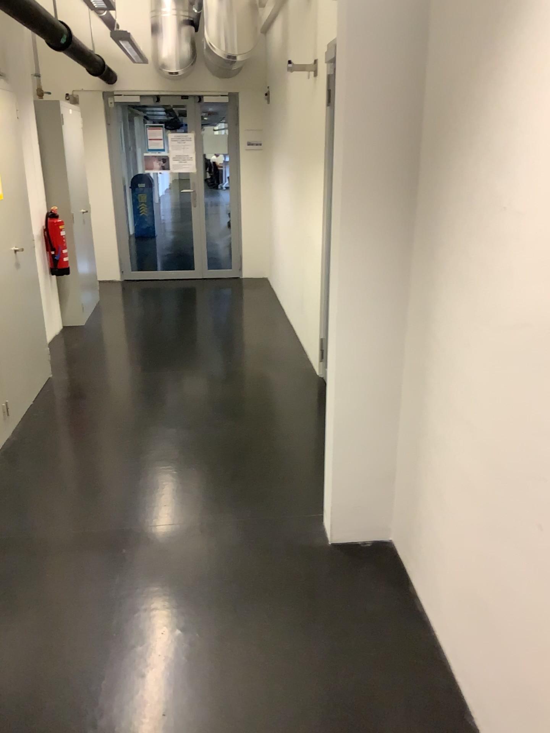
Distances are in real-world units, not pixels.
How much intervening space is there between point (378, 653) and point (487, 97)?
66.5 inches

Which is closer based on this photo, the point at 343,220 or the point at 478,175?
the point at 478,175

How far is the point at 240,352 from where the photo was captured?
4.78 meters

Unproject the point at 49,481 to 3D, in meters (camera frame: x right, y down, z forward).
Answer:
(-1.09, 0.59, 2.95)

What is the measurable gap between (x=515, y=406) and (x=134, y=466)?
2.12 metres

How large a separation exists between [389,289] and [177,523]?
135 centimetres

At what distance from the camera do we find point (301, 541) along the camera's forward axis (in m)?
2.52

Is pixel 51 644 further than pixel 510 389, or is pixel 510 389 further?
pixel 51 644

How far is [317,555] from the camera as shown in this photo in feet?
7.99

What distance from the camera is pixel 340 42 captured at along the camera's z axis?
6.56 ft

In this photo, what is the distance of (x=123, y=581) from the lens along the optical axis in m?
2.29

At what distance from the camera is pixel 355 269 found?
2129 millimetres

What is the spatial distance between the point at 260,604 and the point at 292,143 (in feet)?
12.4

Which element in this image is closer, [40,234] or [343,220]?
[343,220]

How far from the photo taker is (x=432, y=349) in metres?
2.00

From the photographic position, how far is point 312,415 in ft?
12.0

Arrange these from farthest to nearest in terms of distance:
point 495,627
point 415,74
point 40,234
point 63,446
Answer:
point 40,234 → point 63,446 → point 415,74 → point 495,627

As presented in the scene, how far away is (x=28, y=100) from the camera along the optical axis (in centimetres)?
390

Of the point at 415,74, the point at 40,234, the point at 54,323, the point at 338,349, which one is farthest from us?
the point at 54,323

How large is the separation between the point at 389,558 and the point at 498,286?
133cm

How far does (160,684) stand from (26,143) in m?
3.23

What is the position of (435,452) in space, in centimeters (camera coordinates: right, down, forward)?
(53, 31, 200)

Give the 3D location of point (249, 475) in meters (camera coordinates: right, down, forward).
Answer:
(-0.12, 0.58, 3.03)
